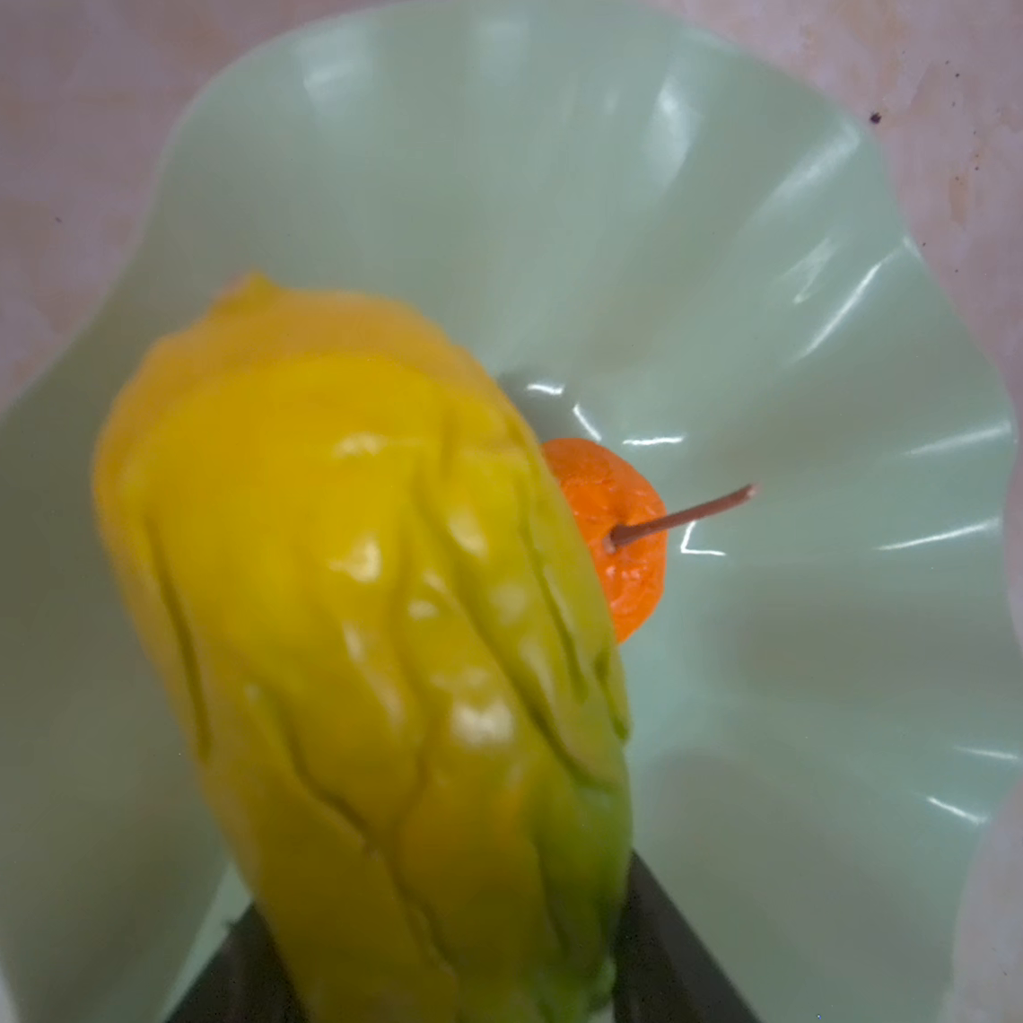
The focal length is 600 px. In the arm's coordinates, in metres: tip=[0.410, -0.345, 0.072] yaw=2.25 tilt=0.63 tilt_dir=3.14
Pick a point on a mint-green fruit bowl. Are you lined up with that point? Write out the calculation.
Mint-green fruit bowl: at (638, 214)
Going straight down, the gripper lands at: (455, 885)
Offset right in the picture ≈ 0.048 m
Offset up in the picture ≈ 0.115 m
Picture right, in the arm's axes = (cos(yaw), sin(yaw)) = (cos(2.25), sin(2.25)) = (-0.628, 0.778)
Picture up, in the arm's axes = (-sin(yaw), cos(yaw)) = (-0.778, -0.628)
Move = offset right × picture right + offset up × picture up = 0.048 × (-0.628, 0.778) + 0.115 × (-0.778, -0.628) = (-0.120, -0.035) m
Goal = tip + move = (0.410, -0.345) + (-0.120, -0.035) = (0.290, -0.380) m
Distance to move = √((-0.120)² + (-0.035)²) = 0.125 m
Lined up (within 0.02 m)? 0.125 ≥ 0.02, so no
